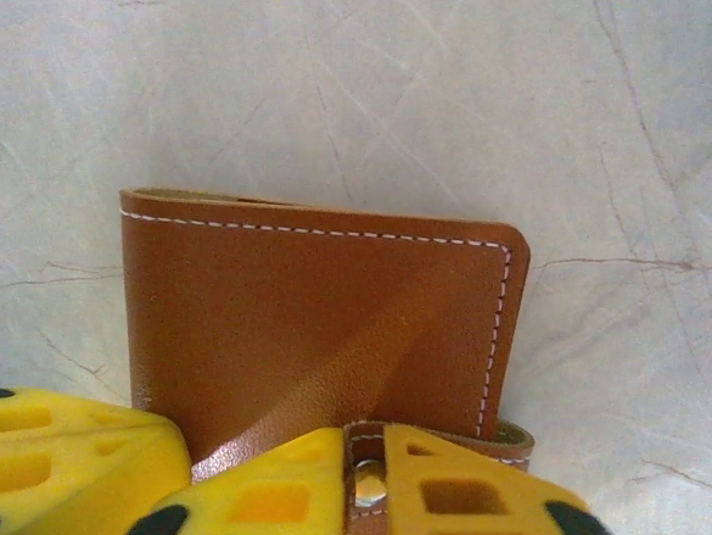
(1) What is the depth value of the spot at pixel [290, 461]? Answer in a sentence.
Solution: It's roughly 7.5 cm from the lens.
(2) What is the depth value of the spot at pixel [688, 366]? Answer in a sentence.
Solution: It's roughly 9.8 cm from the lens.
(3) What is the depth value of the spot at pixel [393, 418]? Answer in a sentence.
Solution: It's roughly 9.4 cm from the lens.
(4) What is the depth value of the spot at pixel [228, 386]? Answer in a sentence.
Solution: It's roughly 9.4 cm from the lens.
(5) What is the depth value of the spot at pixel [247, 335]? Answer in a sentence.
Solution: It's roughly 9.0 cm from the lens.
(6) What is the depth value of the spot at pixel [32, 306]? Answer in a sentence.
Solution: It's roughly 10.9 cm from the lens.
